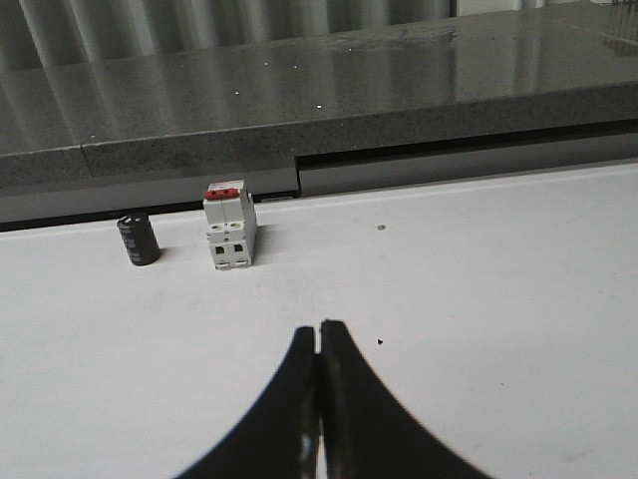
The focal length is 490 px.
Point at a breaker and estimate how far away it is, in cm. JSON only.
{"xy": [229, 226], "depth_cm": 45.4}
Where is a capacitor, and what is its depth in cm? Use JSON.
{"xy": [140, 240], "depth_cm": 47.8}
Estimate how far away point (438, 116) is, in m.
0.523
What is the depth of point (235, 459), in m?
0.065
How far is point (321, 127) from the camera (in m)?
0.528
